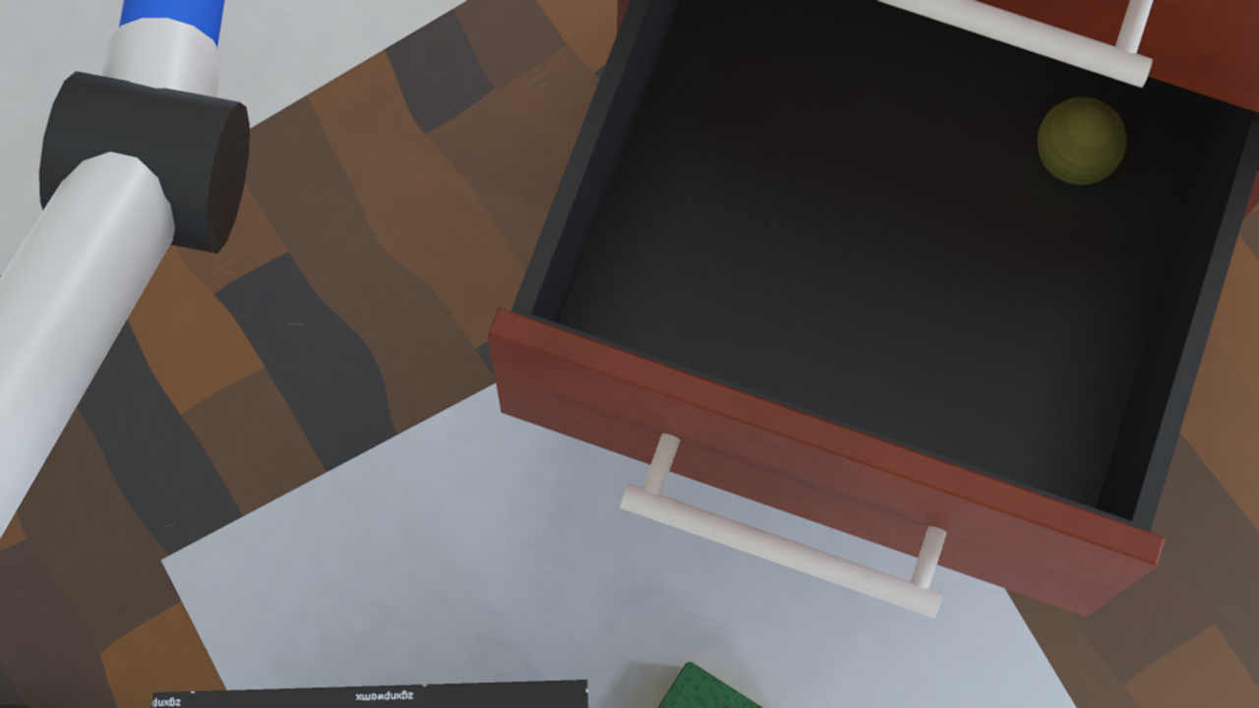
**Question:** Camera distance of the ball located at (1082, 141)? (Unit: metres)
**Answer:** 1.006

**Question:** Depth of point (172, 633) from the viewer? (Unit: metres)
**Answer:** 1.283

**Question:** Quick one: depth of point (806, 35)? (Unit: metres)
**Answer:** 1.059

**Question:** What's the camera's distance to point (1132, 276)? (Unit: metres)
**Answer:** 1.030

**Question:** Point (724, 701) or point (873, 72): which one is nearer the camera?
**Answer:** point (873, 72)

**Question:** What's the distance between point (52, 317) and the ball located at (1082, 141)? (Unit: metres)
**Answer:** 0.467

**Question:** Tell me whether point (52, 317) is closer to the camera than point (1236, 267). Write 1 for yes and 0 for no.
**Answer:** 1

